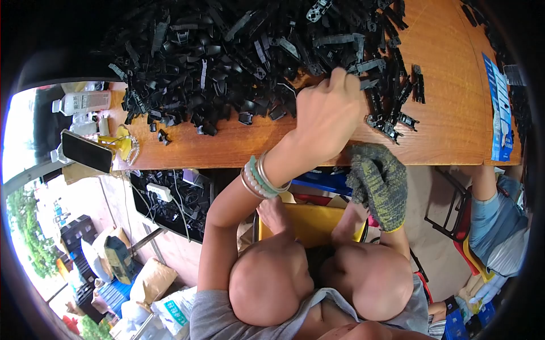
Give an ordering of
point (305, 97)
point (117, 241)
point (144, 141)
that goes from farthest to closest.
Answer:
1. point (117, 241)
2. point (144, 141)
3. point (305, 97)

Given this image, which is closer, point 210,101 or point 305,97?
point 305,97

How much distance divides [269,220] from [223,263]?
28.2 cm

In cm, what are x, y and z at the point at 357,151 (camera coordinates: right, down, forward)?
(11.3, -2.3, 20.4)

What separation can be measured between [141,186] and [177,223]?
0.318 m

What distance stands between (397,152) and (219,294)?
0.329 meters

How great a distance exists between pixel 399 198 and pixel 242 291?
22.2 centimetres

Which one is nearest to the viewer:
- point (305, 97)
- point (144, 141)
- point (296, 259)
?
point (305, 97)

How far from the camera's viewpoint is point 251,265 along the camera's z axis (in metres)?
0.192

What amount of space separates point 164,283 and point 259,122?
1.997 m

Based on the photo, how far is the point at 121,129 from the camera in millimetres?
320

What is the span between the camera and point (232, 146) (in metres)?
0.274

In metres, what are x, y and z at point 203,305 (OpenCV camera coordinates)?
(-0.088, 0.182, 0.167)

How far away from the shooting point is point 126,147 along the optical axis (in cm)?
33.3

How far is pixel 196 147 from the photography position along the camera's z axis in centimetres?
29.0

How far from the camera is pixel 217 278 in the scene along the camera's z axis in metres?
0.200

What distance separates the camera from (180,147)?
298mm

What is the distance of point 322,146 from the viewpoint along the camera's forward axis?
0.596ft

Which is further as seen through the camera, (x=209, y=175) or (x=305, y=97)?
(x=209, y=175)

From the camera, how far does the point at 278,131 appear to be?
25.5 centimetres

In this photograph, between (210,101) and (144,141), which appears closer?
(210,101)

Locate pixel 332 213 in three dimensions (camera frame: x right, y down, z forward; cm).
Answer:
(18.6, 13.2, 48.2)

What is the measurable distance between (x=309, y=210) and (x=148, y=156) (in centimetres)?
45.0
